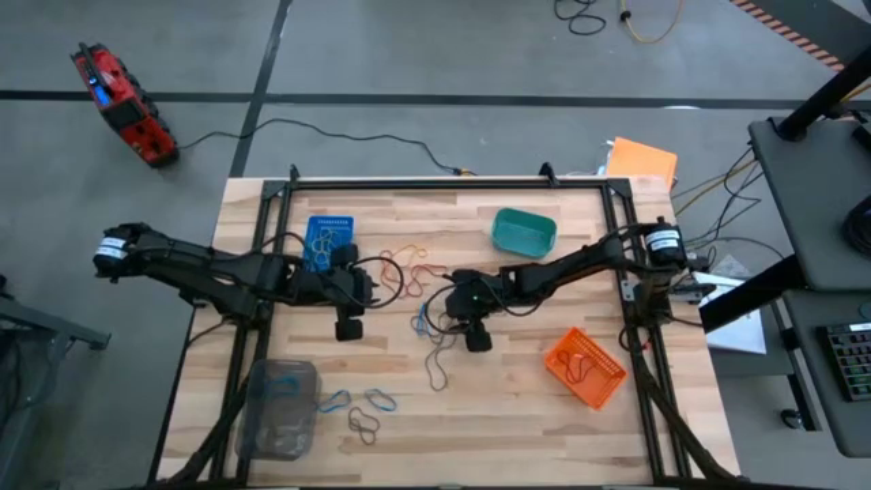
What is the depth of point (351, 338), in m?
0.817
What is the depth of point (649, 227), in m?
0.715
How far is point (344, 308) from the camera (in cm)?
84.2
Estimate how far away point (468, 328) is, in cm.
94.8
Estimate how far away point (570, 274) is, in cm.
75.7
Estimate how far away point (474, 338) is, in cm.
91.6
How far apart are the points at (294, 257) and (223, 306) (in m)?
0.250
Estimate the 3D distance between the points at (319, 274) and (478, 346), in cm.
38.4
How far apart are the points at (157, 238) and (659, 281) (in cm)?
85.2
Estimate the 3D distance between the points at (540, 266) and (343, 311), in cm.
38.8
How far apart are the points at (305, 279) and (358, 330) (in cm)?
16.4
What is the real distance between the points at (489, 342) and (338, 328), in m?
0.322
